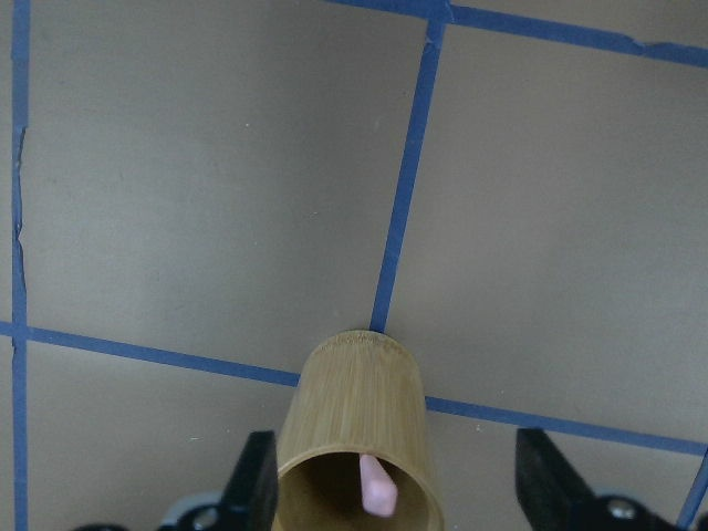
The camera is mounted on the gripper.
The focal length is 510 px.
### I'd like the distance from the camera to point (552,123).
30 cm

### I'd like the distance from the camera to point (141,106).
31 cm

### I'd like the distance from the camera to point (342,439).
22 cm

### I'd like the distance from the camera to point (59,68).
30 cm

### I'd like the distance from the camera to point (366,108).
30 cm

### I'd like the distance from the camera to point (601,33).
28 cm

